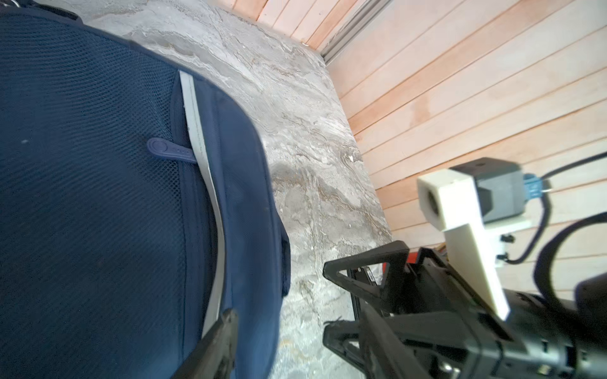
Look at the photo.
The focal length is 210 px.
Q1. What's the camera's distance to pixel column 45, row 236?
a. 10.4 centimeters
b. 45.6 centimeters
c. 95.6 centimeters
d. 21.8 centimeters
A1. a.

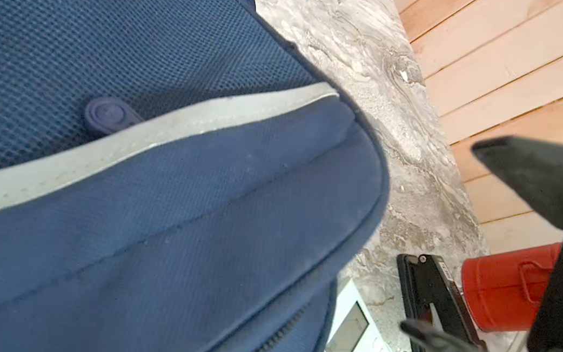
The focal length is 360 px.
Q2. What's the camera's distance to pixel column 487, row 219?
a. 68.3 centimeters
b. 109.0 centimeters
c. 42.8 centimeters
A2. a.

